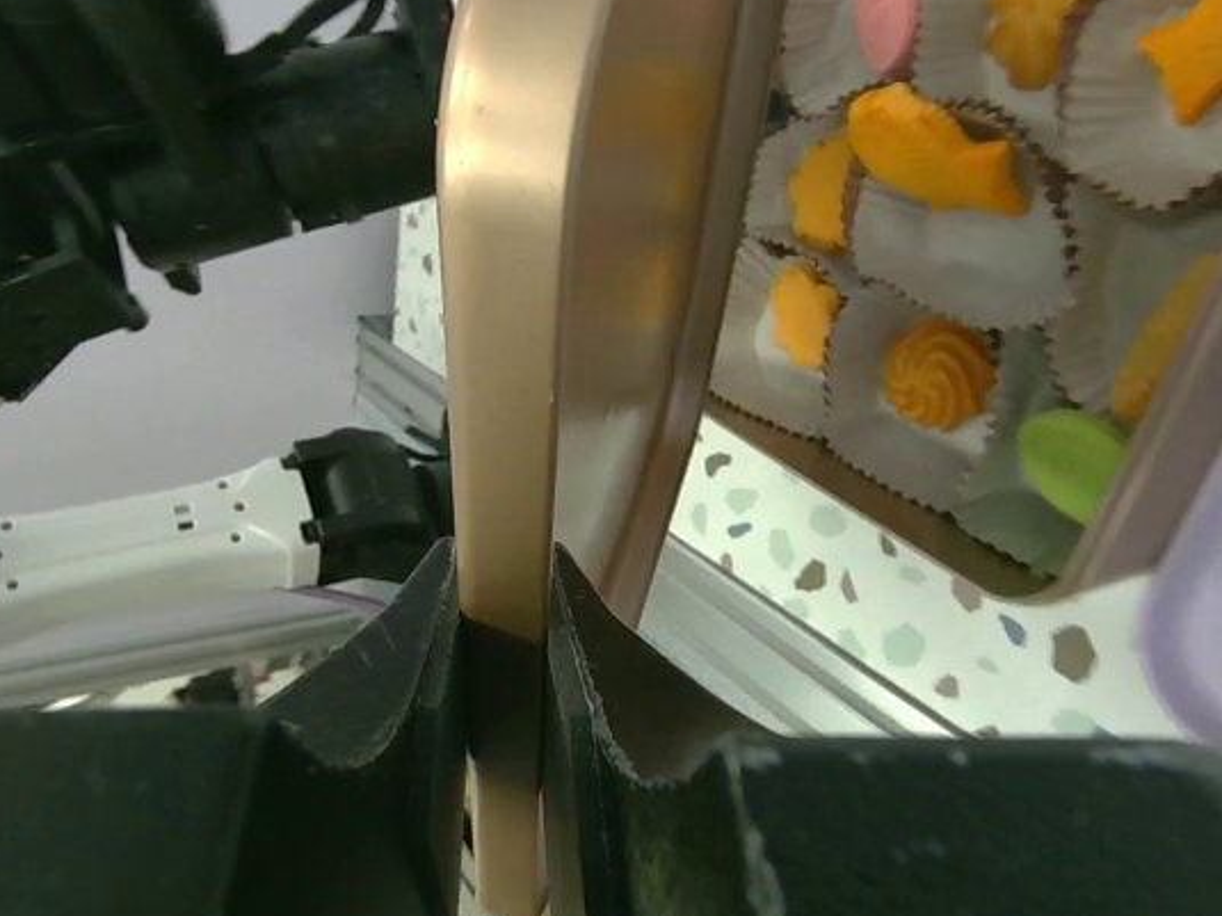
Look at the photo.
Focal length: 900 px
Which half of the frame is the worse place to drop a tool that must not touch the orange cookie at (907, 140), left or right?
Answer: Right.
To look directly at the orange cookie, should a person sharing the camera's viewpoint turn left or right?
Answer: Right.
